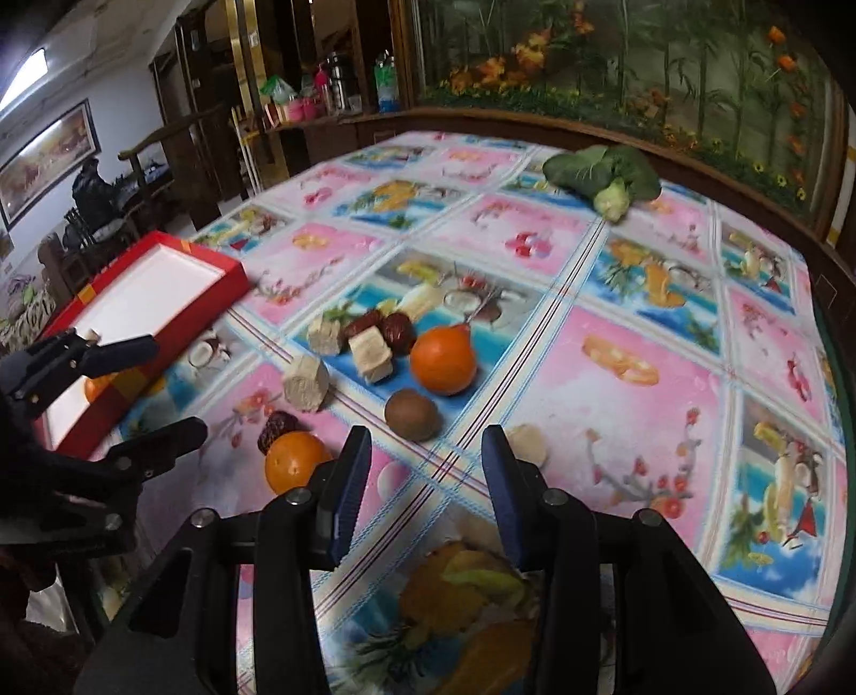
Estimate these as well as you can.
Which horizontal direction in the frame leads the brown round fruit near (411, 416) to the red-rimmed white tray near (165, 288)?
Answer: left
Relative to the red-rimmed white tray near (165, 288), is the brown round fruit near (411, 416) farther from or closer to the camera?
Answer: closer
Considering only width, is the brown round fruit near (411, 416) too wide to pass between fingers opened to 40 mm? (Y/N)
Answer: N
